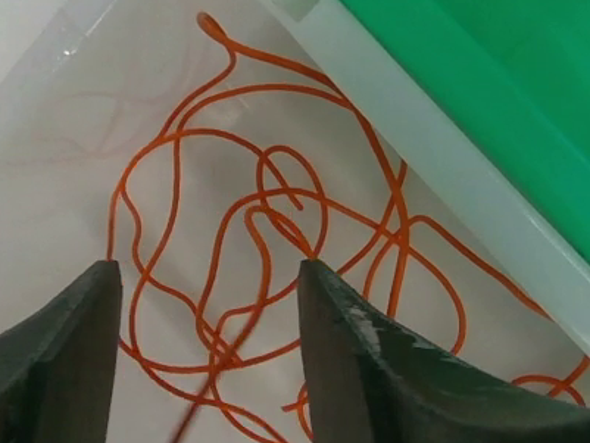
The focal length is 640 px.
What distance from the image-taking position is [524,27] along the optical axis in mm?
175

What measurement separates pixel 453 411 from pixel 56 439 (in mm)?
54

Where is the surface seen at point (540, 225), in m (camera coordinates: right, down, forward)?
(0.040, 0.001, 0.110)

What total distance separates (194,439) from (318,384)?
108 millimetres

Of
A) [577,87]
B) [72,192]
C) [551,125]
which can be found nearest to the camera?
[551,125]

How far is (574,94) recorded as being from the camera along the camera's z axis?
17.5cm

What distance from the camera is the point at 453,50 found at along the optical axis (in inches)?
4.24

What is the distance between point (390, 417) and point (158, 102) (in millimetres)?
141

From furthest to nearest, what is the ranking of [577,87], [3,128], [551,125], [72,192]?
[72,192] > [577,87] > [3,128] > [551,125]

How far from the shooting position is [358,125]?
0.611 feet

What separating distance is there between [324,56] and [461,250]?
0.091m

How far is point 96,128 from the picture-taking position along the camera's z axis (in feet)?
0.594

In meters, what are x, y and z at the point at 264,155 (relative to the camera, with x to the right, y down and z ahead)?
(-0.010, -0.020, 0.194)

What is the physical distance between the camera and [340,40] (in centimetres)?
11.2

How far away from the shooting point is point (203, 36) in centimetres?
18.4

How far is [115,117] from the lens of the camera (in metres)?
0.186

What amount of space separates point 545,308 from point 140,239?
131mm

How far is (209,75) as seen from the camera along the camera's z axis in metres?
0.191

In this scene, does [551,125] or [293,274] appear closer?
[551,125]

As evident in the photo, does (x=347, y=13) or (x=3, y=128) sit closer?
(x=347, y=13)

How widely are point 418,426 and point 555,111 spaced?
133 mm

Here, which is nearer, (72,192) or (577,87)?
(577,87)

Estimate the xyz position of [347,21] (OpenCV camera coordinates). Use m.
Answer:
(0.009, -0.035, 0.111)
